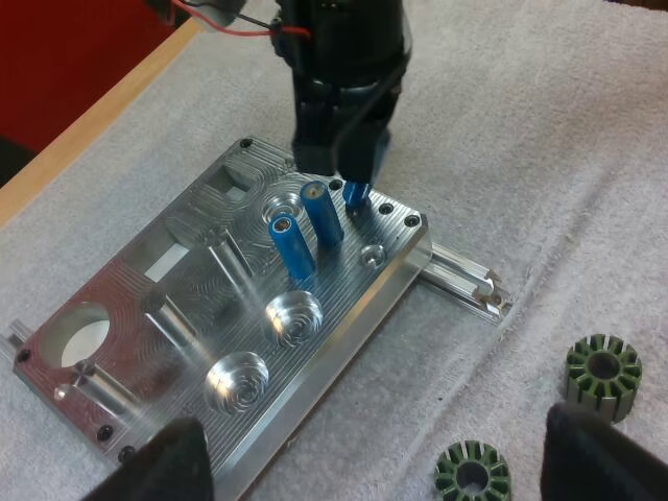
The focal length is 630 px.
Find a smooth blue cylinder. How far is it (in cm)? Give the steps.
Location: (316, 200)
Endpoints: (310, 218), (335, 208)
Apparent size = sqrt((335 - 310)^2 + (218 - 208)^2) = 27 px
Real size: about 1.8 cm
Distance = focal length * real size / apparent size = 630 * 1.8 / 27 = 42.0 cm
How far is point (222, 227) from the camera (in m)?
0.461
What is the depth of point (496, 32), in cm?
60.9
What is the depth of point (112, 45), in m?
1.030
